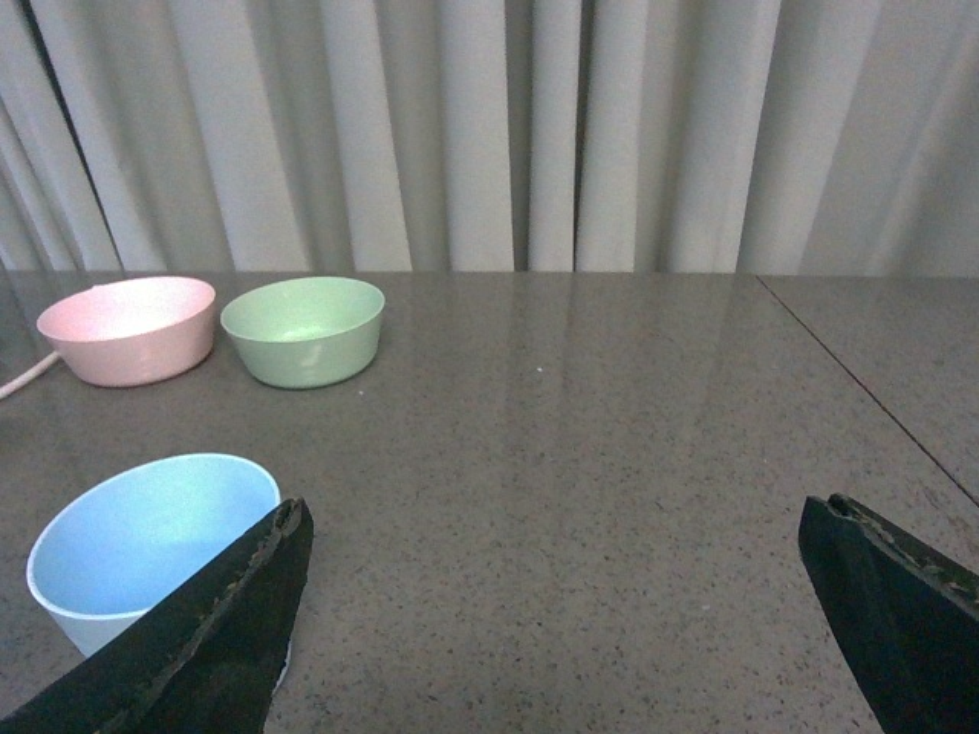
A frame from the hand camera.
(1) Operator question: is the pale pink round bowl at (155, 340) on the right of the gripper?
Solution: nope
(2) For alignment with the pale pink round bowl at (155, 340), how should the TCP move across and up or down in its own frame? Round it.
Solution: left 24 cm and down 12 cm
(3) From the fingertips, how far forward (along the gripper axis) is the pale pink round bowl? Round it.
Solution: 30 cm
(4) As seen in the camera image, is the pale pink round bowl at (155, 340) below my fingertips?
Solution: nope
